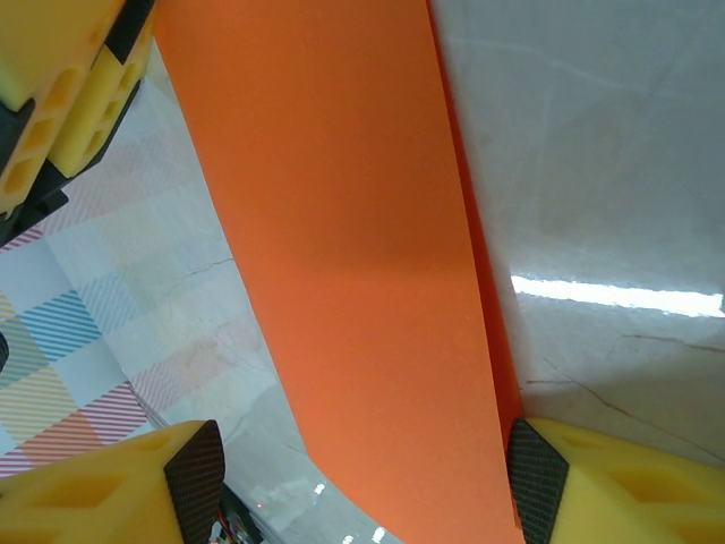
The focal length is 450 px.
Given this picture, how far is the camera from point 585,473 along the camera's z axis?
66 mm

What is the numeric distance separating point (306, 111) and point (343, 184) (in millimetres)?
17

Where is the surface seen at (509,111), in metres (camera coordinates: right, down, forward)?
(0.022, -0.023, 0.064)

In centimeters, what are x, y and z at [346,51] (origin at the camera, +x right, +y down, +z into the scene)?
(-0.2, -4.0, 8.0)

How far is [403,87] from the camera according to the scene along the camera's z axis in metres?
0.075

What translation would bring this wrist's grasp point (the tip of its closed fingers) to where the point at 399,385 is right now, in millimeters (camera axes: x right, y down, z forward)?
(9, -7, 18)

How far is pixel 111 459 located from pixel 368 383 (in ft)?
0.216

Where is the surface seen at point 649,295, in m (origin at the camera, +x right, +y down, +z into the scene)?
(0.041, 0.003, 0.062)

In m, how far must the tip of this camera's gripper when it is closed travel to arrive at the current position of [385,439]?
0.039

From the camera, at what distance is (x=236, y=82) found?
109 millimetres

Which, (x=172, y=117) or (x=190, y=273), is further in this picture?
(x=190, y=273)

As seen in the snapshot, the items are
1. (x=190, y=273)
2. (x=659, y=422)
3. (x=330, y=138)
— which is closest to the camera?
(x=659, y=422)

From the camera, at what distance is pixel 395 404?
11.6cm

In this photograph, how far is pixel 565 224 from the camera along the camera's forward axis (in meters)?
0.066

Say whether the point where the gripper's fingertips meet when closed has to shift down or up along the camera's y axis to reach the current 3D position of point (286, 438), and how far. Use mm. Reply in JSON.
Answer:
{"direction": "down", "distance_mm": 47}

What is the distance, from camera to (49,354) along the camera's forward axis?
0.668 m

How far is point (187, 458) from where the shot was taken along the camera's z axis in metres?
0.077

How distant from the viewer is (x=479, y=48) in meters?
0.063

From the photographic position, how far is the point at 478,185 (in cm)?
7.4

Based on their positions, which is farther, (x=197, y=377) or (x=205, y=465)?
(x=197, y=377)

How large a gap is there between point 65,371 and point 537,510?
0.783 m

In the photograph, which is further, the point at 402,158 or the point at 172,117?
the point at 172,117

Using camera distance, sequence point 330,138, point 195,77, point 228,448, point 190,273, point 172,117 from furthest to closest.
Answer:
point 228,448, point 190,273, point 172,117, point 195,77, point 330,138

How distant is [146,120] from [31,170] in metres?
0.063

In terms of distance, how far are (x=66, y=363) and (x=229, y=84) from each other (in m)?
0.733

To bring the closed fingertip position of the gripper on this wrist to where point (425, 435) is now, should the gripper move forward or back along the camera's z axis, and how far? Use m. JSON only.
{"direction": "forward", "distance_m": 0.019}
